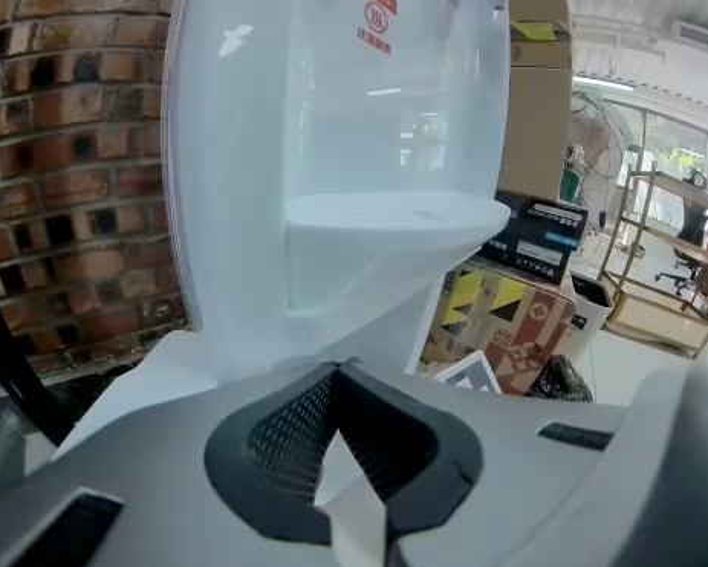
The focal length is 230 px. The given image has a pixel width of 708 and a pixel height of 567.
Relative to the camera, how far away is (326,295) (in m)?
0.082

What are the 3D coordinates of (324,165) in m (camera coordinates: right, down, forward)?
(-0.013, -0.052, 0.093)

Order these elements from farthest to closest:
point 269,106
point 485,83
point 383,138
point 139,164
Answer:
point 139,164
point 485,83
point 383,138
point 269,106

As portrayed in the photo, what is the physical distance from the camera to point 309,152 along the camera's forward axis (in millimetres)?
85

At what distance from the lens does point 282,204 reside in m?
0.059

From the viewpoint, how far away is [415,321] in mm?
315

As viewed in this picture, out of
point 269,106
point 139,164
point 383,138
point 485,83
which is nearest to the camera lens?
point 269,106

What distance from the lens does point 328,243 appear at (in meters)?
0.068

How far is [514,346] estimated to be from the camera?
1.374 ft

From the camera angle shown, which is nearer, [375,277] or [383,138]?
[375,277]

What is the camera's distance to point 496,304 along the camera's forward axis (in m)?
0.421

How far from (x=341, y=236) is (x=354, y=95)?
77 mm

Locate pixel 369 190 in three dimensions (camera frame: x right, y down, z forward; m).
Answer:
(0.009, -0.051, 0.119)

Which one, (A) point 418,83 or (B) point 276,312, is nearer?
(B) point 276,312

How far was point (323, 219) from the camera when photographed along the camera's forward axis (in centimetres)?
6.9

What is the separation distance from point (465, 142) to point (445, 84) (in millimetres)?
68

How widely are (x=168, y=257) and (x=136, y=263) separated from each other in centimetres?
5.4

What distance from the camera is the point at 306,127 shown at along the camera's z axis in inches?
3.09

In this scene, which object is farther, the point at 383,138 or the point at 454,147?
the point at 454,147

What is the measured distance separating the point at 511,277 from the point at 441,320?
0.181m

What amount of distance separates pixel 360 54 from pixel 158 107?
347 millimetres

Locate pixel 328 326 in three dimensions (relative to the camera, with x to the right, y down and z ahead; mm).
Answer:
(-10, 17, 89)

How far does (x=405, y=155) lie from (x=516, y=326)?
428 millimetres
